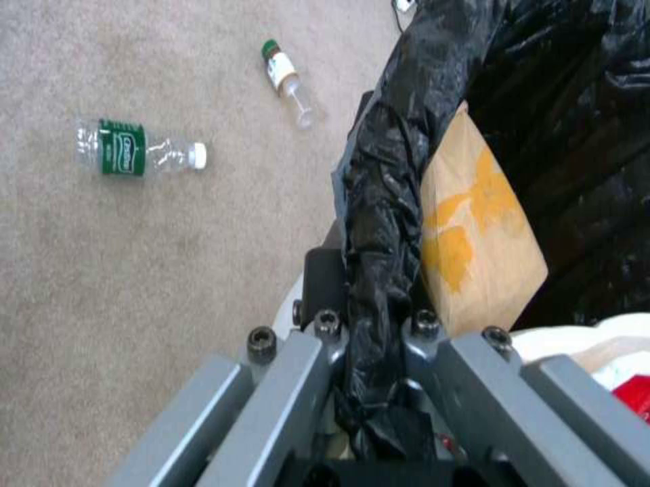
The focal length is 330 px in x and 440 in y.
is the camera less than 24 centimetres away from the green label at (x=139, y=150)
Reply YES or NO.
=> NO.
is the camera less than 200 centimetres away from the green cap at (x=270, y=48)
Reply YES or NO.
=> YES.
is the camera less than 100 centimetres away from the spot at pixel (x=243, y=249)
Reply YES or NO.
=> YES.
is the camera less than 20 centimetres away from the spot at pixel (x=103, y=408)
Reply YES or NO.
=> NO.
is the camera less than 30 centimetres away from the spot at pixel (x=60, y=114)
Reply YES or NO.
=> NO.
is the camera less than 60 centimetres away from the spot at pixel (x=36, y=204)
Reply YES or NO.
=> YES.
